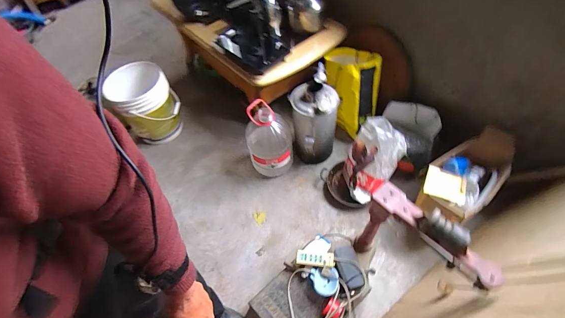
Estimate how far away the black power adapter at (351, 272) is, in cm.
114.6
